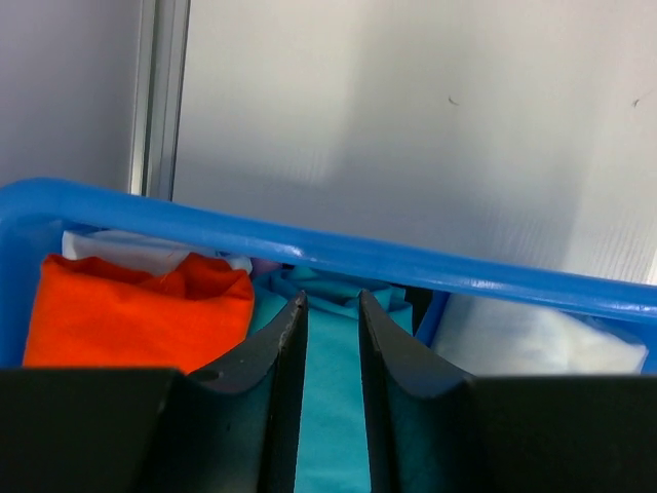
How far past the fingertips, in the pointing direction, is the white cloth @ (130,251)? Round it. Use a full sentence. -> In the gripper's forward direction, the gap from the tips to the white cloth @ (130,251) measures 2 inches.
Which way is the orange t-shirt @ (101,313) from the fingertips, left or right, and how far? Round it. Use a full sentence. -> The left/right gap between the gripper fingers and the orange t-shirt @ (101,313) measures 4 inches left.
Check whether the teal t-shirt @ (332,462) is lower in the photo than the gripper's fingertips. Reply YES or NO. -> YES.
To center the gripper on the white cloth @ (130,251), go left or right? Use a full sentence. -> Compared with the jaws, the white cloth @ (130,251) is off to the left.
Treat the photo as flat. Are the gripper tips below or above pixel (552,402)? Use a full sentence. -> In the photo, the gripper tips are above pixel (552,402).
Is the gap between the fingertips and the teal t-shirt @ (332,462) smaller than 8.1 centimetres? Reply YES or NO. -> NO
